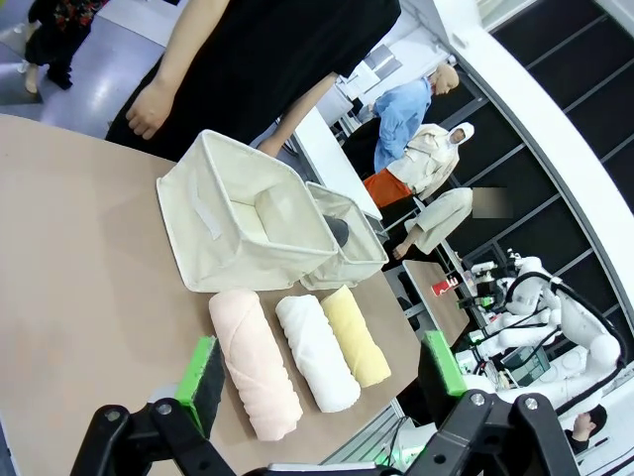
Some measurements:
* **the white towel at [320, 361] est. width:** 8.1 cm
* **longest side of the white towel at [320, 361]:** 21.3 cm
